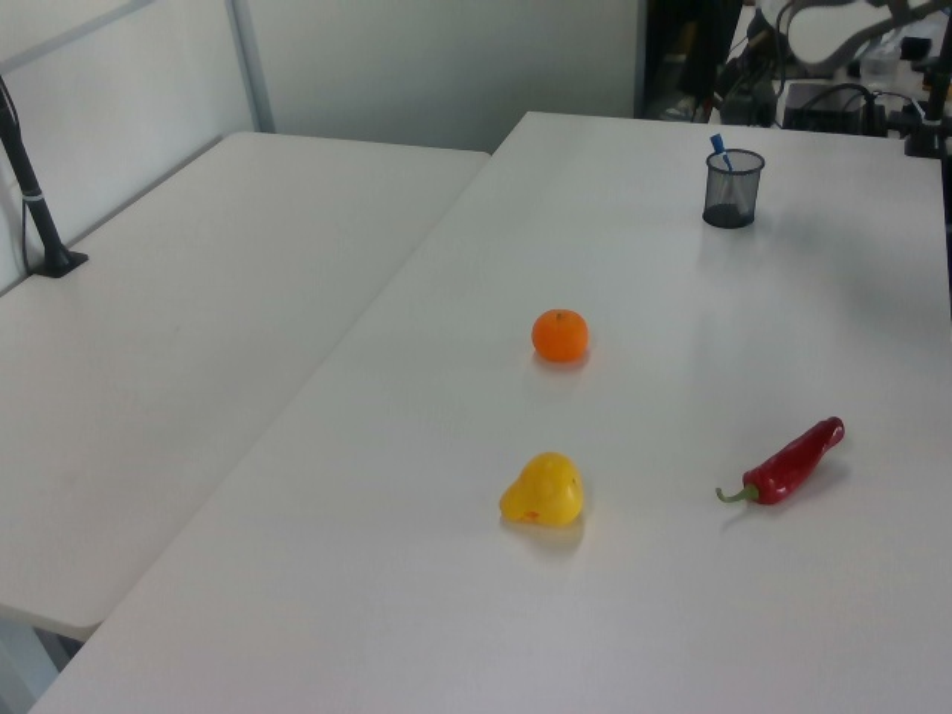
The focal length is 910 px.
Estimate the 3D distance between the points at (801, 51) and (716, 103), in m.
0.265
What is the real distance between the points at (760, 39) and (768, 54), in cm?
2.4
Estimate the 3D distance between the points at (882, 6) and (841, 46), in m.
0.066
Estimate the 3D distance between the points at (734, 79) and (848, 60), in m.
0.234
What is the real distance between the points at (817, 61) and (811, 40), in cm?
2.7
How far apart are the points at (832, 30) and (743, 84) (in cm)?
26.6
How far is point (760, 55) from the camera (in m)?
1.283
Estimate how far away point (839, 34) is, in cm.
106.4
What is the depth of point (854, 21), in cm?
104.6
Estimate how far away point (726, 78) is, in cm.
130.8
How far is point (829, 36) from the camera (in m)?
1.072
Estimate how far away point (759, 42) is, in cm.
127.1
